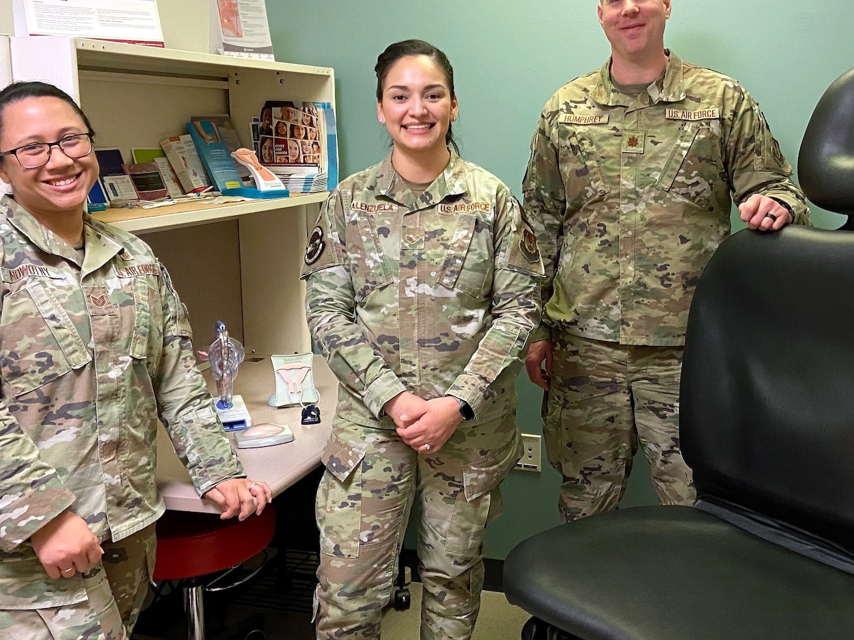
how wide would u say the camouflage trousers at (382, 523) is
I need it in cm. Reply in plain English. Maybe 35 cm.
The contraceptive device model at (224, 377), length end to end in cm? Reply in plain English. It's about 23 cm long.
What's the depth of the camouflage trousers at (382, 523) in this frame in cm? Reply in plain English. It's roughly 205 cm from the lens.
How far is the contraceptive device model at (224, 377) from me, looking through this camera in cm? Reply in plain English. It's roughly 236 cm from the lens.
